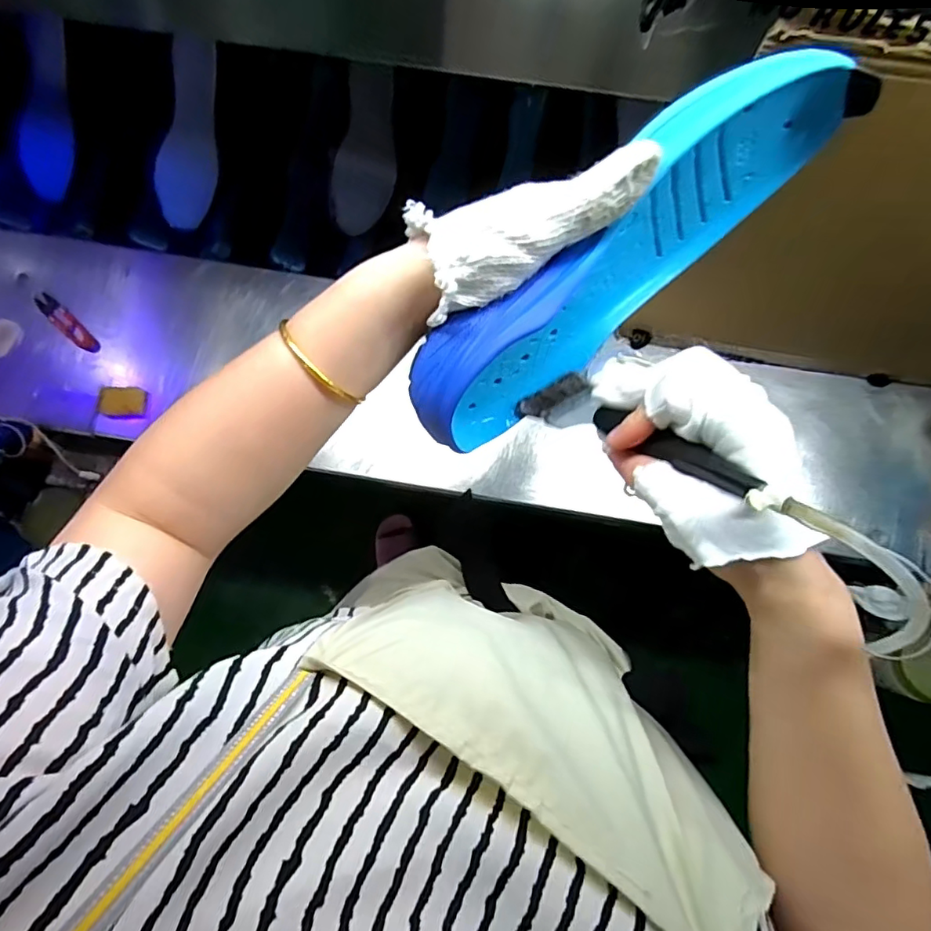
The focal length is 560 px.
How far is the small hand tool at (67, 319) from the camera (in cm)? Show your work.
Opposite edges: (37, 294), (96, 353)
Physical span across the view ≈ 10.2 cm
Apparent span = √((96 - 37)² + (353 - 294)²) = 83 px
Depth = focal length × physical span / apparent span = 560 × 10.2 / 83 = 68.8 cm
